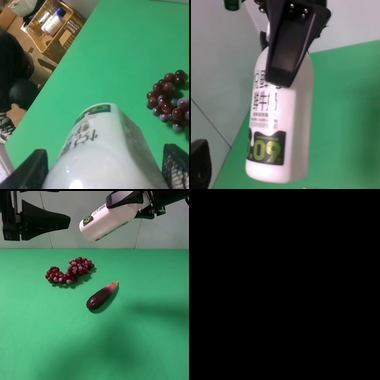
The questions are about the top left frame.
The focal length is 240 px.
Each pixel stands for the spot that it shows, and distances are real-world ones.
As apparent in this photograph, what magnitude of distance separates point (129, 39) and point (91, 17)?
0.228 meters

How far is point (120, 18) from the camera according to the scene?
0.698 metres

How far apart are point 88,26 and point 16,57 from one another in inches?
29.56

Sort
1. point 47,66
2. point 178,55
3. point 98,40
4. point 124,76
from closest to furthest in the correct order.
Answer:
point 178,55
point 124,76
point 98,40
point 47,66

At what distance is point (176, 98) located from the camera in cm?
46.0

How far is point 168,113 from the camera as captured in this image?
407mm

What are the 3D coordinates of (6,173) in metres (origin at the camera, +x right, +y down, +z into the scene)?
(-0.551, 0.493, 1.522)

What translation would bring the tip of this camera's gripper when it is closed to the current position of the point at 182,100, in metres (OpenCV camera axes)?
(0.134, -0.020, 0.257)

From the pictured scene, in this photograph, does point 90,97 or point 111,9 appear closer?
point 90,97

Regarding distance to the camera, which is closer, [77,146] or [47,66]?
[77,146]

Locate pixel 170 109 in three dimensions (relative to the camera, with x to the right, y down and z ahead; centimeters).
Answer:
(12.9, 2.6, 40.5)

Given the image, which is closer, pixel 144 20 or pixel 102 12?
pixel 144 20

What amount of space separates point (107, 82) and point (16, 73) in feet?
3.156

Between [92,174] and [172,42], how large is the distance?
498 mm

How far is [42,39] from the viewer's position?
1628 millimetres

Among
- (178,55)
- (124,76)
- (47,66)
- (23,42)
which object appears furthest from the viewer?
(23,42)

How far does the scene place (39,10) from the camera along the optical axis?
1655 mm

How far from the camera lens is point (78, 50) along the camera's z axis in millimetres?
769

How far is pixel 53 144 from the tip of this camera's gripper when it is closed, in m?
0.554

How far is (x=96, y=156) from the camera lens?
0.324ft

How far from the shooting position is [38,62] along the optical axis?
1.798 m

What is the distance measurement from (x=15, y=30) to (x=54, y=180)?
13.603 feet

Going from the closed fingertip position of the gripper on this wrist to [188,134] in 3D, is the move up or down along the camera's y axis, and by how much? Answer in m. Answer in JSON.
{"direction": "down", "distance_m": 0.038}

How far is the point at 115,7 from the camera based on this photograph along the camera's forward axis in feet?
2.424

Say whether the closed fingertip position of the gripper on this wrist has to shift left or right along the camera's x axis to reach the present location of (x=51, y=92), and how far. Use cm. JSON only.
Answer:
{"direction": "left", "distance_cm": 14.1}

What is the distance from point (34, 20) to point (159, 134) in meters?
1.433

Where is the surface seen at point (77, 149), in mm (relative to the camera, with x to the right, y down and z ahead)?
(-7, 24, 107)
